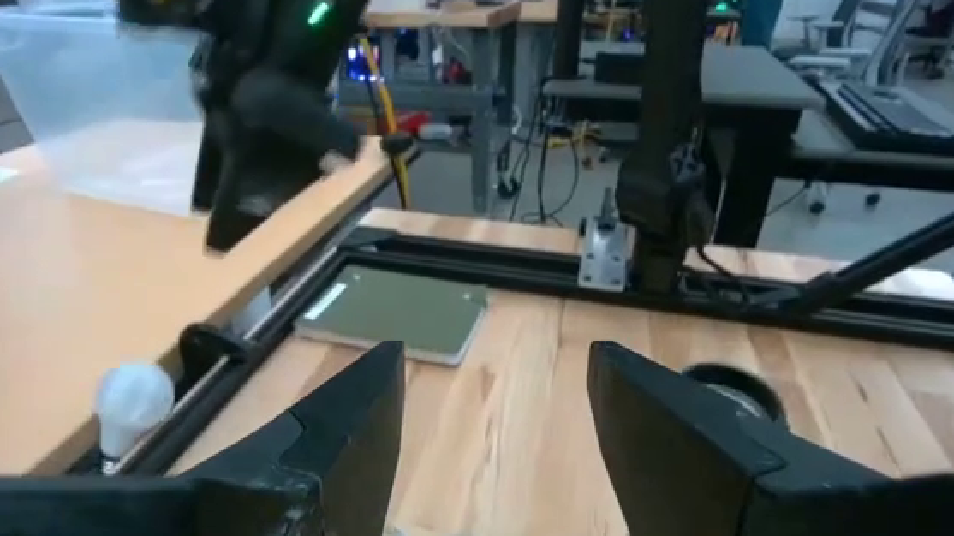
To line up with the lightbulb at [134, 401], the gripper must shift left.
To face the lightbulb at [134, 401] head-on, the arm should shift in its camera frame down.
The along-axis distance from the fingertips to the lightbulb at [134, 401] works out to 27.2 cm.
